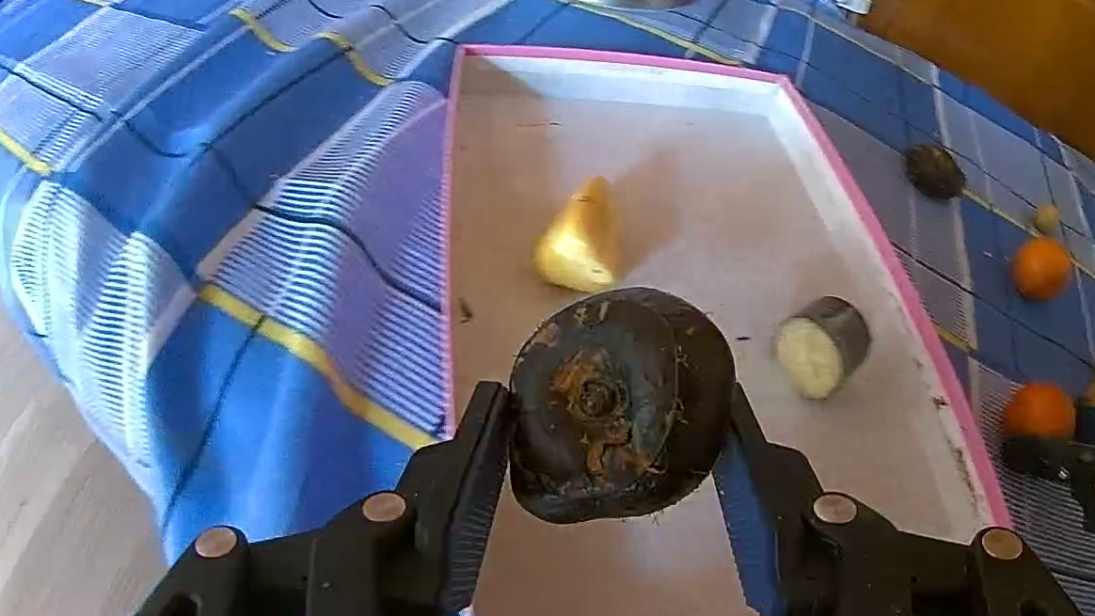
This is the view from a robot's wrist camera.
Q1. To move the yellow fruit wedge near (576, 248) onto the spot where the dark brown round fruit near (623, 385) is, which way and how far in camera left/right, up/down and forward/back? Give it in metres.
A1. right: 0.013 / down: 0.023 / back: 0.095

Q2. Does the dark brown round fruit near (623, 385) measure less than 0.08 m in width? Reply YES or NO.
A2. YES

